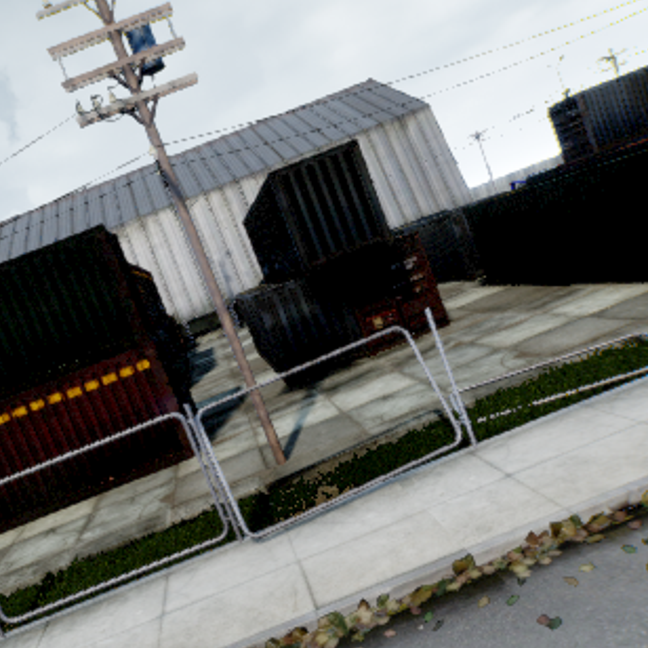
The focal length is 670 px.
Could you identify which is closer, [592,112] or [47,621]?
[47,621]

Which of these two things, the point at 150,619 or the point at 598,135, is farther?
the point at 598,135

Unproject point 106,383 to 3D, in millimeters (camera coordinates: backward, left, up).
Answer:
(-15608, 5301, -1455)

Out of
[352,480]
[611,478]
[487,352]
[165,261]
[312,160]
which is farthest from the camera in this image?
[165,261]

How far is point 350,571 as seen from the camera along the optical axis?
7830 millimetres

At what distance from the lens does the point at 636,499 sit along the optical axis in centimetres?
768

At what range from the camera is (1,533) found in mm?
15251

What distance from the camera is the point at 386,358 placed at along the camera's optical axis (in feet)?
64.3

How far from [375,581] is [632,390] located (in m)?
5.35

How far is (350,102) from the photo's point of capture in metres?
64.8

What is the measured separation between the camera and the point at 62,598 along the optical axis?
32.5ft

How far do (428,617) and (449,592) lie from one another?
445mm

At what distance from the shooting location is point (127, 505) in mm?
13832

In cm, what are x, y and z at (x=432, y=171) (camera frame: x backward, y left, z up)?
(-5762, -846, 1245)

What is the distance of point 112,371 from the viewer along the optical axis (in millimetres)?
15625

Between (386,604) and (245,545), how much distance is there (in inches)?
119

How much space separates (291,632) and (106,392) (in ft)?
32.9

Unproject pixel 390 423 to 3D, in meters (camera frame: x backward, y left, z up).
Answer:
(-13.11, -1.18, -1.94)

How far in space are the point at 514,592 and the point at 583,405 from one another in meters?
4.54

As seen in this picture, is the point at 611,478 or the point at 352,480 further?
the point at 352,480

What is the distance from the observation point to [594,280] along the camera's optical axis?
19.4m

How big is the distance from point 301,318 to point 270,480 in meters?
8.77

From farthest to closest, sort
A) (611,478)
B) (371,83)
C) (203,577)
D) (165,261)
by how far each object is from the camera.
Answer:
(371,83) → (165,261) → (203,577) → (611,478)
